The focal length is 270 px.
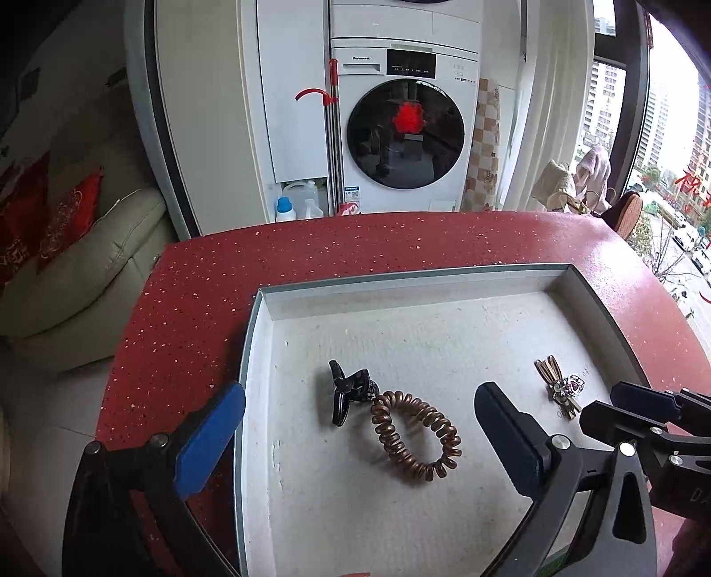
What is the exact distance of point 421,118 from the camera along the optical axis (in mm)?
889

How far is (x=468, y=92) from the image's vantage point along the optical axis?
0.808 meters

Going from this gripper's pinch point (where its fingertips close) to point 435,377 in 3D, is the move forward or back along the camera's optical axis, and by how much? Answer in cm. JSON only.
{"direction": "forward", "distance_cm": 4.7}

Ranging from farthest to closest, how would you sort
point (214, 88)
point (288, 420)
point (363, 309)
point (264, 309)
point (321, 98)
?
1. point (321, 98)
2. point (214, 88)
3. point (363, 309)
4. point (264, 309)
5. point (288, 420)

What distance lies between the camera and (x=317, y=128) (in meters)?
0.916

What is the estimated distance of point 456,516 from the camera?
0.370 feet

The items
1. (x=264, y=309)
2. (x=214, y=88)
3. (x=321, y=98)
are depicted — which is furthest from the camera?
(x=321, y=98)

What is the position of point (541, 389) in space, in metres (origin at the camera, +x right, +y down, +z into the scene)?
(0.134, 0.064, 0.162)

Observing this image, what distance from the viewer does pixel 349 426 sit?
0.156 meters

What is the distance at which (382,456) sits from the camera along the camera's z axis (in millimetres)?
142

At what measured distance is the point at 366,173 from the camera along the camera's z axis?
1.052 m

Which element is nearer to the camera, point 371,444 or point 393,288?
point 371,444

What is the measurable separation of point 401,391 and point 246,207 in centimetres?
84.3

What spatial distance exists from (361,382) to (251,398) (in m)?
0.067

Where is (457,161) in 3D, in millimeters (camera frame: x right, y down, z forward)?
(441, -632, 1044)

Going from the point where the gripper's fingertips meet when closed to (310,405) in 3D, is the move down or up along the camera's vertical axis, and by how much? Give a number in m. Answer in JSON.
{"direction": "down", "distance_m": 0.031}

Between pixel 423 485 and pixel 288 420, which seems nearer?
pixel 423 485

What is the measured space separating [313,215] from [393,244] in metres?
0.835

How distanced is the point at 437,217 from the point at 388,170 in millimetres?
849

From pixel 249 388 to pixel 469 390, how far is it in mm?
141

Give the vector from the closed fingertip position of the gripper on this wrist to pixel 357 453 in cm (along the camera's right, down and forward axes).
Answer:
(0.0, 5.3, 1.4)

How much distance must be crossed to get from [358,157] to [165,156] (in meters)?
0.728

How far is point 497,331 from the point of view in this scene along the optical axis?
0.201 metres

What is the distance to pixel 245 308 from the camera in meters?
0.230

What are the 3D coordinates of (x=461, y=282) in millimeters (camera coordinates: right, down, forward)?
(84, -17, 211)

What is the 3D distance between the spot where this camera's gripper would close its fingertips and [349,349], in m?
0.065
